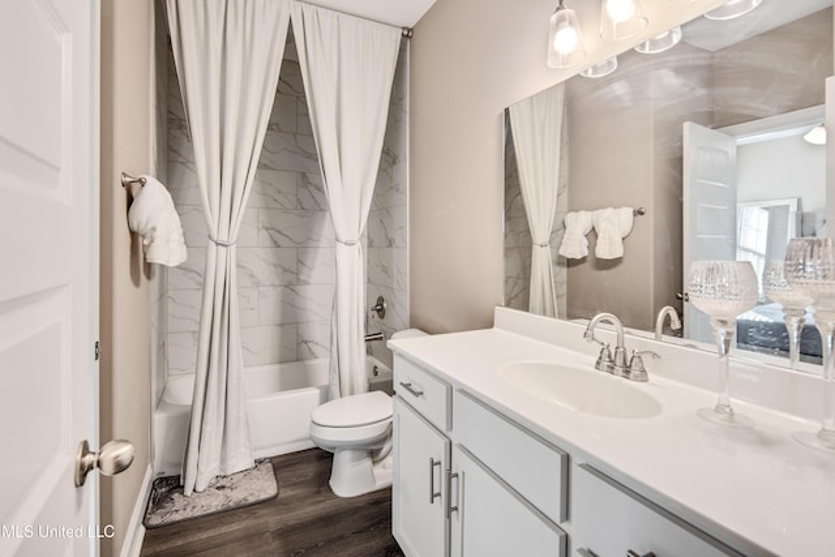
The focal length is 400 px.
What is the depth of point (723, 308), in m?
0.871
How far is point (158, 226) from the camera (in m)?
1.533
